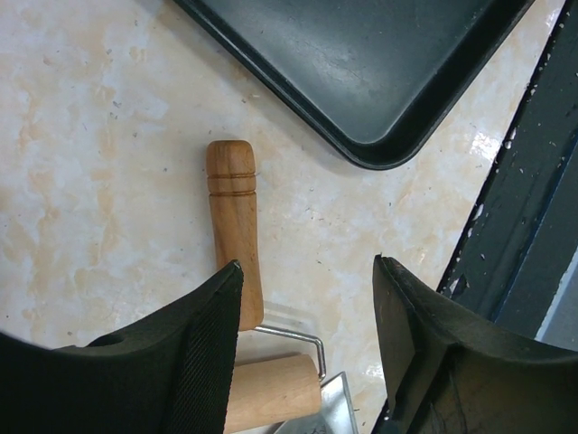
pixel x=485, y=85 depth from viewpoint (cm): 28.9
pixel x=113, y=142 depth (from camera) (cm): 23.5
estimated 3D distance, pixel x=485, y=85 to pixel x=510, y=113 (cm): 3.4
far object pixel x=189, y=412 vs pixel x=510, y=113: pixel x=510, y=113
